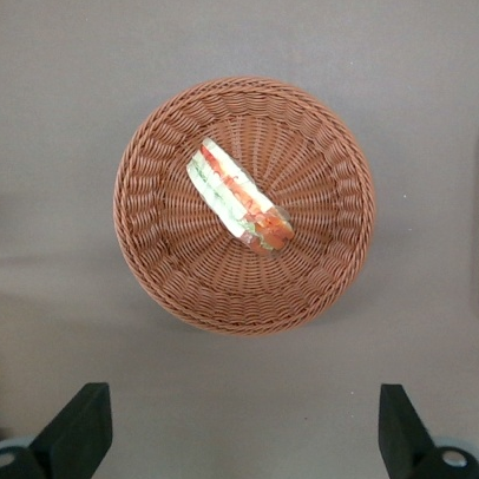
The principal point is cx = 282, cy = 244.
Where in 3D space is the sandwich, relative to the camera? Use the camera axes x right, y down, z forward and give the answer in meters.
[-0.044, -0.049, 0.459]
